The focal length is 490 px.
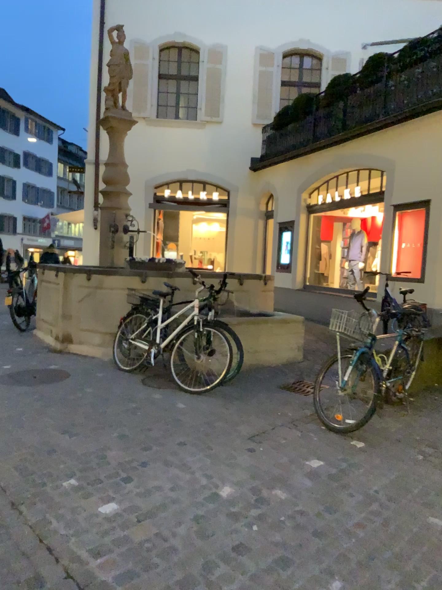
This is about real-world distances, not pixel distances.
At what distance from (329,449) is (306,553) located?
48.3 inches

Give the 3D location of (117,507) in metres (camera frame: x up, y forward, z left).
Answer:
(-1.17, 2.63, 0.55)

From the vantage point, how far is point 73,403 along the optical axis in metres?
4.25

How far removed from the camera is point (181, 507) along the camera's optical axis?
8.68 feet

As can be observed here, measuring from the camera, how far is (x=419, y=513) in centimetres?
261

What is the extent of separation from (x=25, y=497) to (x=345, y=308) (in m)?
2.70

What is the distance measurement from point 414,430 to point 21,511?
2.83 metres

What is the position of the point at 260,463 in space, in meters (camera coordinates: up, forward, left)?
(-1.14, 3.20, -0.26)

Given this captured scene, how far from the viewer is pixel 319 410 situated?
396 centimetres

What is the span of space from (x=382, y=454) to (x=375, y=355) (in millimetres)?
738

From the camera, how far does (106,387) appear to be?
471 cm

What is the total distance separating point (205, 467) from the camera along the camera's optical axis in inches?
123

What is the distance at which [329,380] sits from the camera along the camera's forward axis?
4.00 m

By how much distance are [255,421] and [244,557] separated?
1.74 m

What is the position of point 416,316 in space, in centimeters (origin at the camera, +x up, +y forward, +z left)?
(-23, 414, -166)

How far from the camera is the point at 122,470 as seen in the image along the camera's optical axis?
306cm

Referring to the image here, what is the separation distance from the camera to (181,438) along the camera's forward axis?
3588mm
